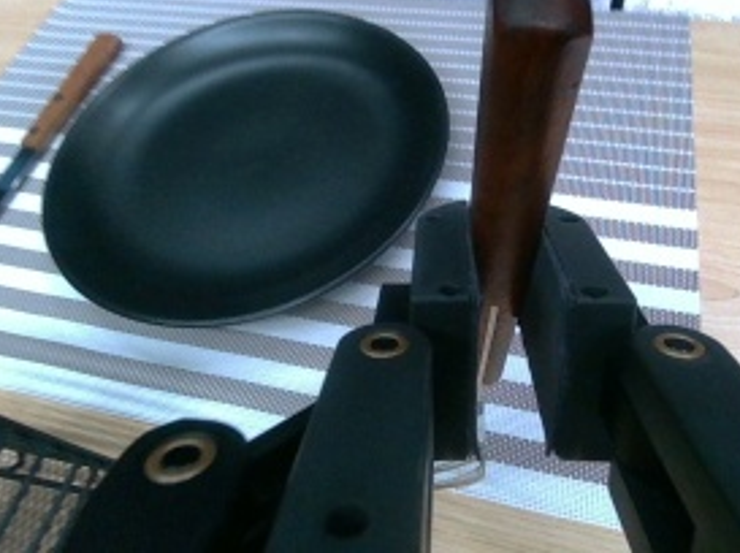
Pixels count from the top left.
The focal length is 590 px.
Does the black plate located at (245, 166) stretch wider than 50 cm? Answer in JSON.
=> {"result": false}
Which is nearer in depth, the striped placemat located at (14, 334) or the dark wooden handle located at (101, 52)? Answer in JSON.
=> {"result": "striped placemat"}
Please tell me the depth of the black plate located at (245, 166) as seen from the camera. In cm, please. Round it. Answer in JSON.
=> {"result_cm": 32}
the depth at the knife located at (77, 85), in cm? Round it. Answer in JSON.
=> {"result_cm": 38}
